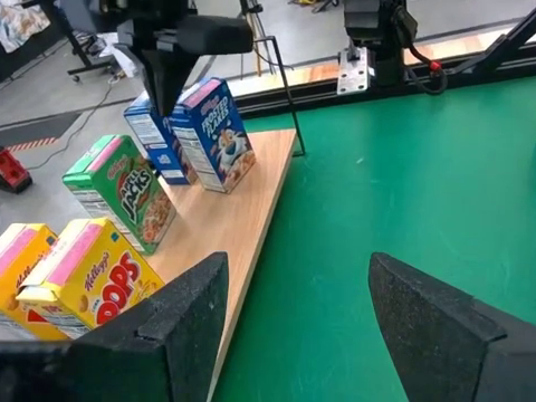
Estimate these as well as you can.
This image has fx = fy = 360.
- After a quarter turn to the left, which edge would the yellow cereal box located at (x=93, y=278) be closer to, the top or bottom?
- bottom
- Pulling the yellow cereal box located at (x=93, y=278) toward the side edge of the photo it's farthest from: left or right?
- right
